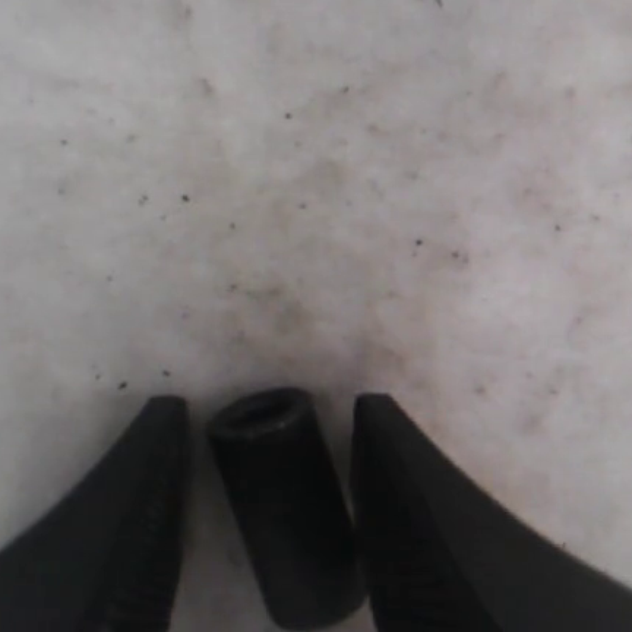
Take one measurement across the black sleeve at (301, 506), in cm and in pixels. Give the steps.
Real span ≈ 1.7 cm
Edge pixels: (238, 527), (341, 493)
Span in pixels = √((341 - 238)² + (527 - 493)²) = 108 px
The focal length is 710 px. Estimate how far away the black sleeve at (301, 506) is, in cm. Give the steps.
Distance from the camera = focal length × real span / span in pixels = 710 × 1.7 / 108 = 11.2 cm
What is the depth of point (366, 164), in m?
0.120
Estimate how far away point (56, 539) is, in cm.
7.5
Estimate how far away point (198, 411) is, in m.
0.121
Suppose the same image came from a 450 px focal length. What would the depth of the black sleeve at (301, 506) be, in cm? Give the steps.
Distance from the camera = focal length × real span / span in pixels = 450 × 1.7 / 108 = 7.1 cm
